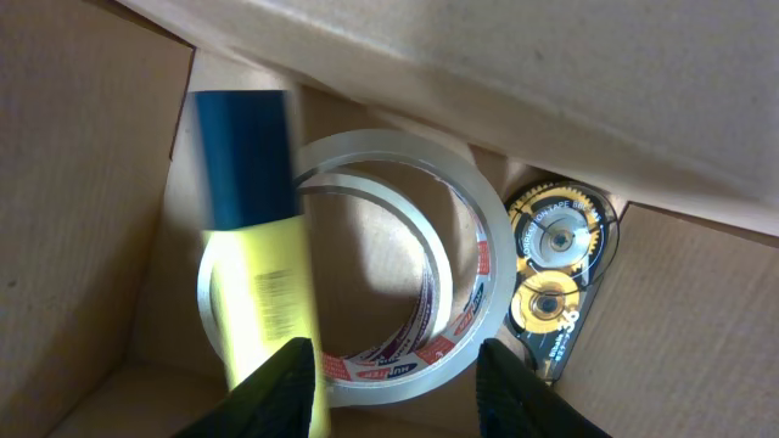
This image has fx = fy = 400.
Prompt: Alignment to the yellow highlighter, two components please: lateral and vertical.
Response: Left 3.5 cm / up 2.1 cm

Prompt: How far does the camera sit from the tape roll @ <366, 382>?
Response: 13.5 cm

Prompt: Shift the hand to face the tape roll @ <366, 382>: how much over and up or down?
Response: Left 0.8 cm / down 3.7 cm

